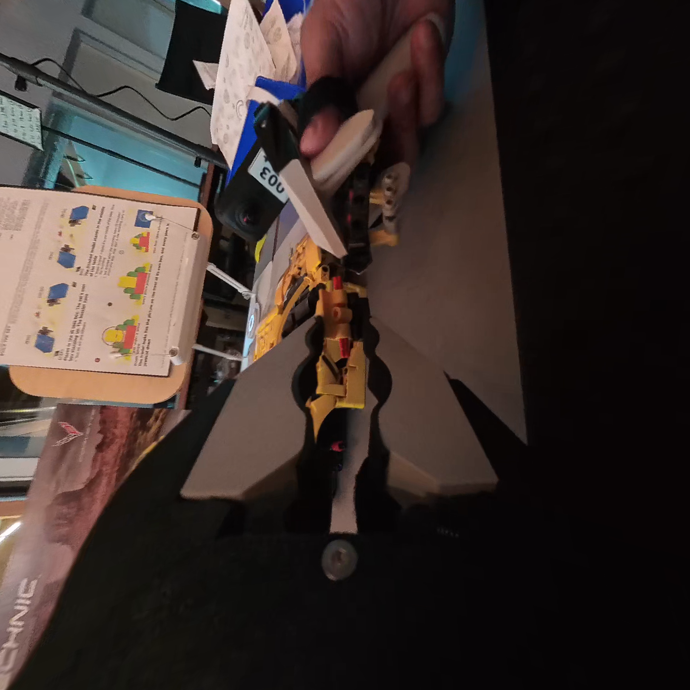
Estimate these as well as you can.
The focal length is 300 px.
<question>Which sits further from the lens, the surface at [433, 460] or the box at pixel [83, 476]?</question>
<answer>The box at pixel [83, 476]</answer>
<question>Can you tell me which is farther away, the surface at [637, 97] or the surface at [498, 232]?</question>
<answer>The surface at [498, 232]</answer>
<question>Work out how far the surface at [620, 527] is from the camera's viewpoint. No need to be exact. Don't use digits.</question>
<answer>Eight centimetres</answer>
<question>Which one's further back, the surface at [595, 148] or the surface at [146, 151]?</question>
<answer>The surface at [146, 151]</answer>
